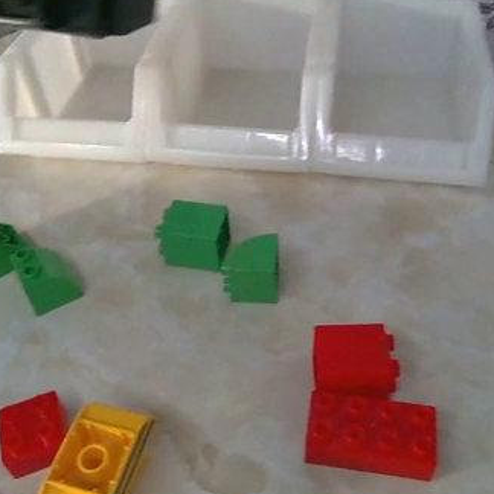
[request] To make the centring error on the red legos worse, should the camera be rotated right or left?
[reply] left
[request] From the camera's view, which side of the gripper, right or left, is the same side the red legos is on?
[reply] right
